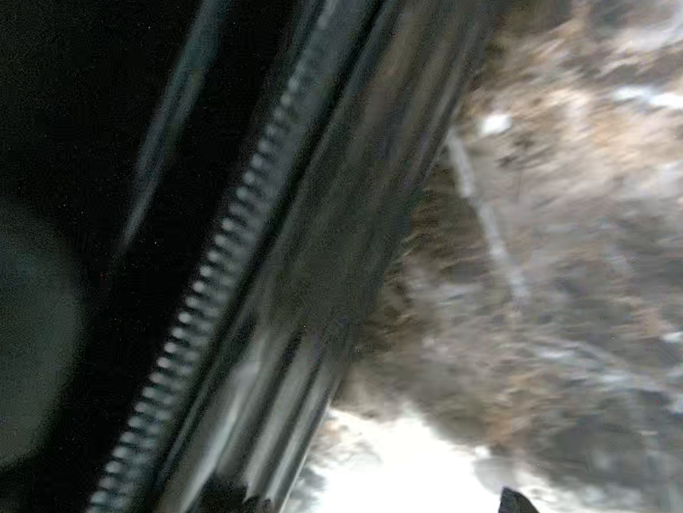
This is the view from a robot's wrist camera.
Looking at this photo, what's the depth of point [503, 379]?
Approx. 12.8 cm
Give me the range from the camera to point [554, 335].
Approx. 12.5 cm
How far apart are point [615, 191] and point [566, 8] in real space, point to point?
Approx. 6.7 cm
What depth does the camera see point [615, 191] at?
Approx. 12.6 cm
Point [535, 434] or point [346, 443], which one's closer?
Point [535, 434]
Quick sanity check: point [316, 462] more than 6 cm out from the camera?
Yep
